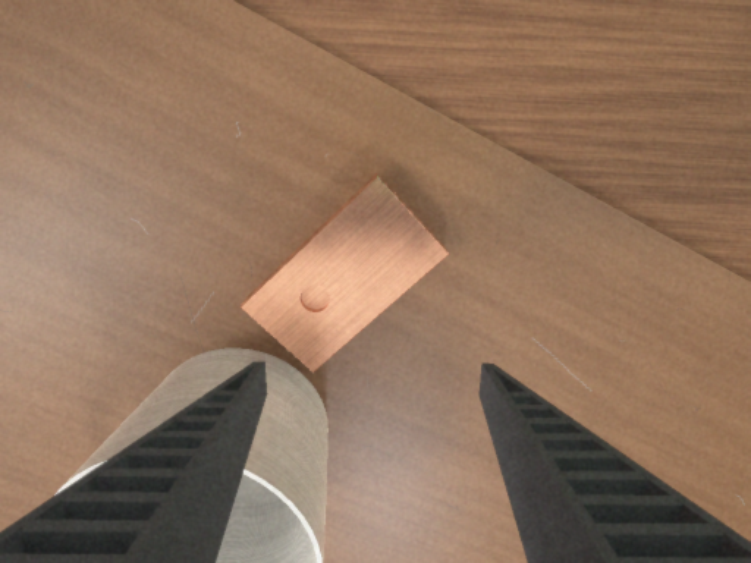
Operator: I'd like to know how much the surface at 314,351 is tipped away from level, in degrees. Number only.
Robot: 0
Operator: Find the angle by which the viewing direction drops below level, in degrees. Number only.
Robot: 72
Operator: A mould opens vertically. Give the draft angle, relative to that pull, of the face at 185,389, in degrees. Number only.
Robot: 4
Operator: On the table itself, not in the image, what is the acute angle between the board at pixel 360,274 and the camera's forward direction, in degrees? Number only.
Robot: 49
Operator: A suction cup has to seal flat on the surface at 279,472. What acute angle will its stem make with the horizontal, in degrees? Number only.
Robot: 3
